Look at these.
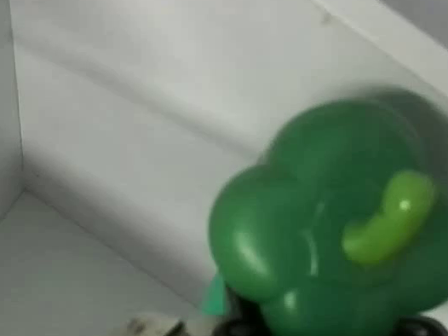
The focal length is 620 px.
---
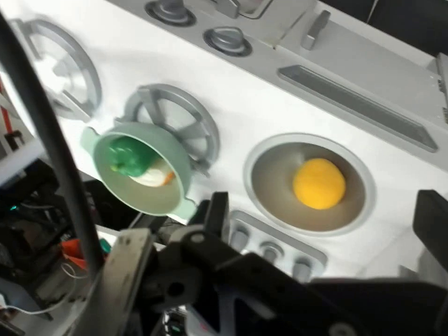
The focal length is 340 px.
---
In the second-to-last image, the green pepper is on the right.
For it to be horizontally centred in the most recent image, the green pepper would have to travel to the right.
